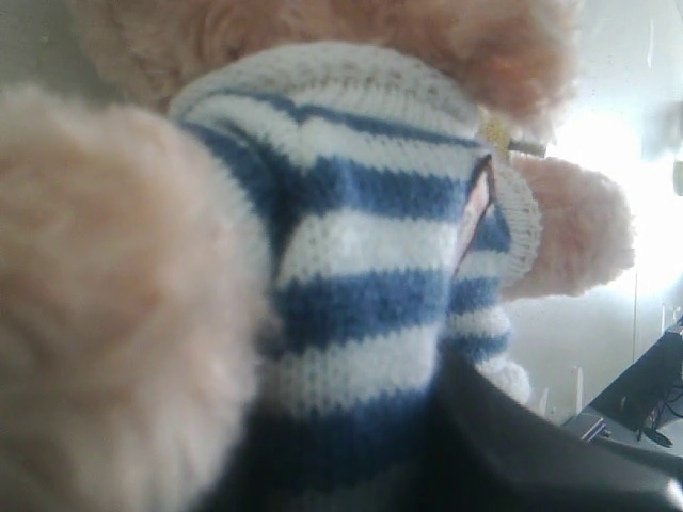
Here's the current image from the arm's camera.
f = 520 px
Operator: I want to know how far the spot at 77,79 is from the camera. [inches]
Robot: Roughly 6.7 in from the viewpoint.
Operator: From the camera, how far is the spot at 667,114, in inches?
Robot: 41.2 in.
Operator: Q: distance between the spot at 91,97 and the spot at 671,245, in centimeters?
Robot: Just about 120.1 cm.
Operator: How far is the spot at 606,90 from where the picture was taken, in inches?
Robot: The camera is 27.4 in from the spot at 606,90.
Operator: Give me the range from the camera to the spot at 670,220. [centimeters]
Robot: It's about 108.3 cm away.
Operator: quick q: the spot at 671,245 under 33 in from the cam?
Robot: No
